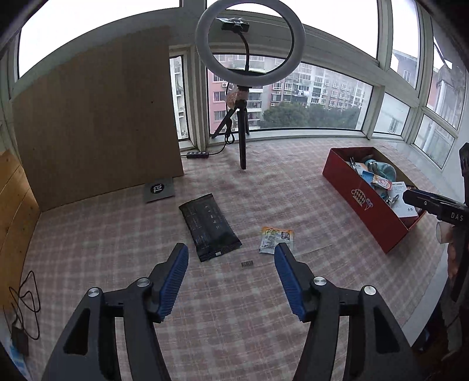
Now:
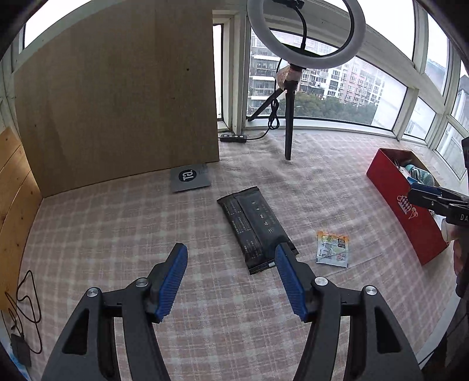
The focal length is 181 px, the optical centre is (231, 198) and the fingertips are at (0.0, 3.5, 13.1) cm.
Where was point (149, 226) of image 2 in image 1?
[127, 229]
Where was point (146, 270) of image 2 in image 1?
[123, 261]
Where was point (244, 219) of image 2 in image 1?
[197, 219]
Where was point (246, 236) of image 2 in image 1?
[197, 232]
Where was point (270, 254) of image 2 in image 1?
[217, 246]
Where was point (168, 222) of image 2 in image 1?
[141, 225]
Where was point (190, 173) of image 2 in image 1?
[159, 186]
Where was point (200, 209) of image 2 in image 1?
[166, 214]
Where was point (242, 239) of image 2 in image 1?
[194, 234]
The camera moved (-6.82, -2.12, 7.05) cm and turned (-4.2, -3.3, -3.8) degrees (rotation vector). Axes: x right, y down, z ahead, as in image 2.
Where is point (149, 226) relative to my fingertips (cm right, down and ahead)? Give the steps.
In image 1: (127, 229)
Lens distortion: too large to triangulate
Depth ~ 28.2 cm
Right of the camera ~ -14.0 cm
Down from the camera ~ 4.7 cm
Offset = (right, down, depth) - fingertips = (-14.0, 4.7, 28.2) - (0.0, 3.5, 13.1) = (-14.0, 1.2, 15.1) cm
Between the fingers? no
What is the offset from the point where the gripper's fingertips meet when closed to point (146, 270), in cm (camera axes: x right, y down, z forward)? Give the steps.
In image 1: (123, 261)
Lens distortion: too large to triangulate
Depth ~ 23.1 cm
Right of the camera ~ -12.7 cm
Down from the camera ~ 10.6 cm
Offset = (right, down, depth) - fingertips = (-12.7, 10.6, 23.1) - (0.0, 3.5, 13.1) = (-12.7, 7.1, 10.0) cm
Between the fingers? no
